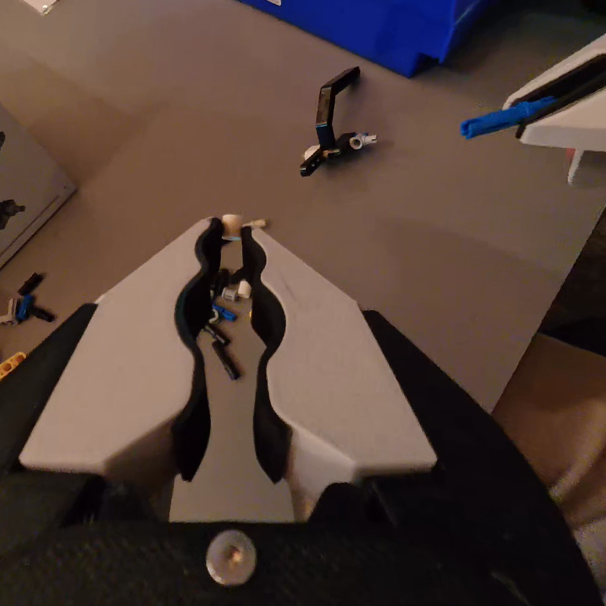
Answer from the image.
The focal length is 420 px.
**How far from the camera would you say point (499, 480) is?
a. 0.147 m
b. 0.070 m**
b.

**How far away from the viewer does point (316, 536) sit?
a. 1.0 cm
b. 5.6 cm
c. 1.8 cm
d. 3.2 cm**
b.

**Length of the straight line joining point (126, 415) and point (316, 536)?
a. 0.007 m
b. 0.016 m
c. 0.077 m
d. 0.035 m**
d.

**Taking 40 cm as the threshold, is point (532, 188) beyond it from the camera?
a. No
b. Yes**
a.

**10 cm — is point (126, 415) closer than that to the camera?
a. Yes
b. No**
a.

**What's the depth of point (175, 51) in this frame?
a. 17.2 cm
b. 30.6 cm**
b.

